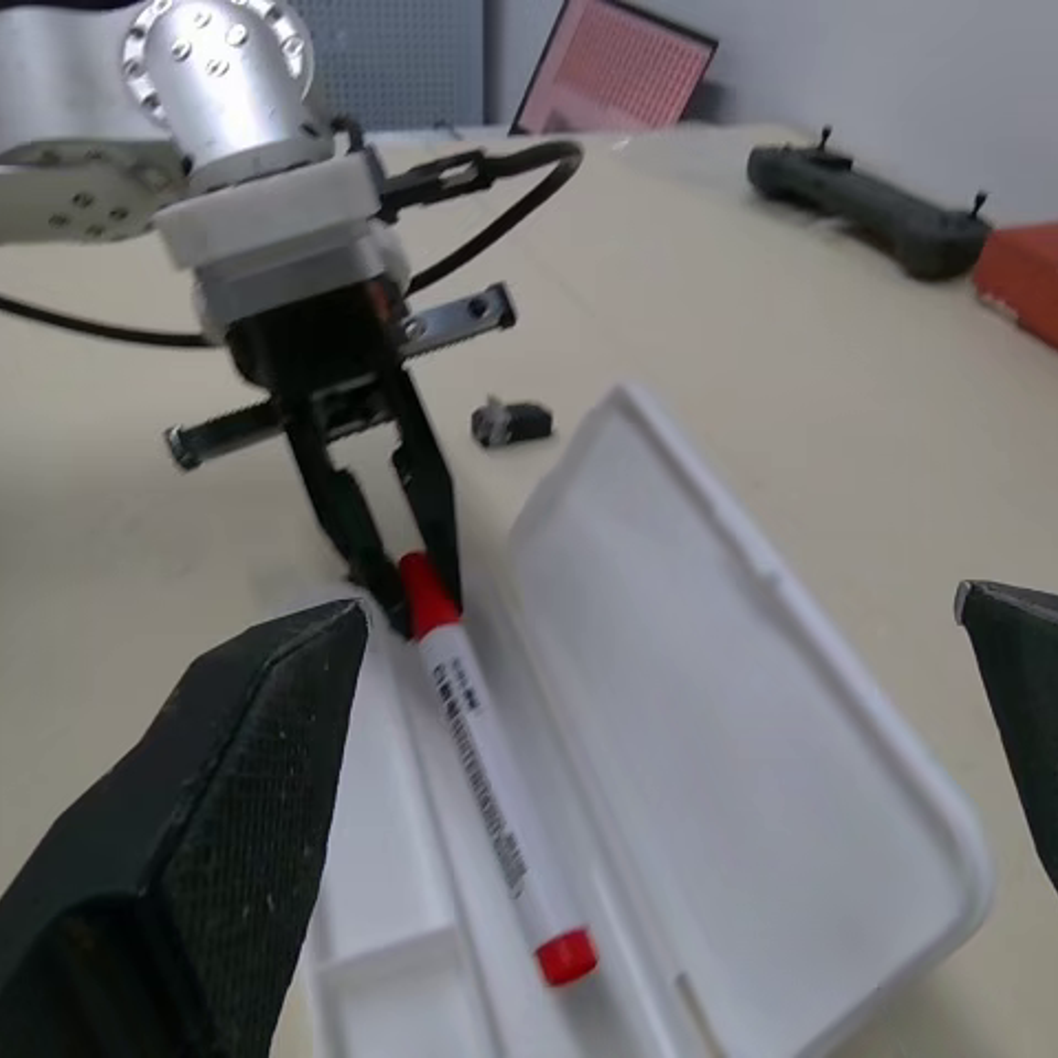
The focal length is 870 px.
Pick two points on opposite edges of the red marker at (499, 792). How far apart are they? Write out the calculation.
True size ≈ 12.7 cm
Edge pixels: (404, 559), (575, 979)
Size in pixels = √((575 − 404)² + (979 − 559)²) = 453 px
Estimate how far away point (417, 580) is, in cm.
26.2
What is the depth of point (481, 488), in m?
0.392
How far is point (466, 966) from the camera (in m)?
0.231
